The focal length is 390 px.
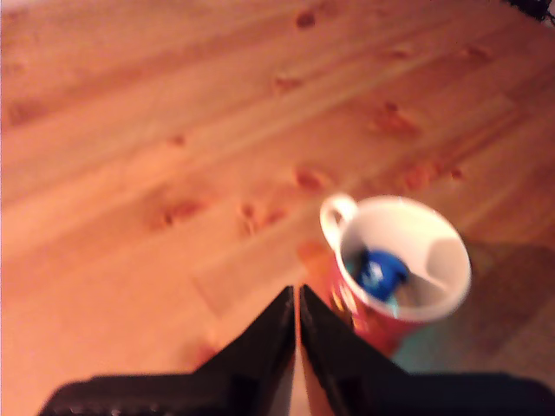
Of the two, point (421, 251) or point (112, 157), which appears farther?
point (112, 157)

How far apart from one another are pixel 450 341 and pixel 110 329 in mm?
249

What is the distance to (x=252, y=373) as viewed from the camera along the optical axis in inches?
2.95

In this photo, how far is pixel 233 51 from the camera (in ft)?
1.60

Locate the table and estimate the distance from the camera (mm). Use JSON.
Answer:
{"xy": [131, 173], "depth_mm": 365}

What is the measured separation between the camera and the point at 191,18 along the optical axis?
523 mm

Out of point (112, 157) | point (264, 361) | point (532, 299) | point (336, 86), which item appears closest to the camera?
point (264, 361)

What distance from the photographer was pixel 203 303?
29.8 centimetres

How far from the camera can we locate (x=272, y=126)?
41.5cm

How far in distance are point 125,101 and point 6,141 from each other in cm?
11.8

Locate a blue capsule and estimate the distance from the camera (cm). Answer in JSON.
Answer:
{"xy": [381, 271], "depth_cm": 27.8}

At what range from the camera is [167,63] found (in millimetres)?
465

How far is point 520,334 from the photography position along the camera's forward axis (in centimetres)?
30.0

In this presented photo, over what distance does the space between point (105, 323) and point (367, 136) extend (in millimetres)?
301

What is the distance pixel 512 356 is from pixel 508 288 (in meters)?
0.06

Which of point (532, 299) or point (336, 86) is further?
point (336, 86)

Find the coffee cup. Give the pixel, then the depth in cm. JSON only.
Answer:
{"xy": [403, 259], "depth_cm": 29.2}

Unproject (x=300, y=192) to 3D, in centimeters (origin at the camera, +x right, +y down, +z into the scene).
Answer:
(1.9, -1.8, 36.5)

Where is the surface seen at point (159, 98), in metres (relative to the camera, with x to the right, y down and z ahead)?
(-0.132, -0.124, 0.428)

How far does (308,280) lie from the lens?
31.4cm
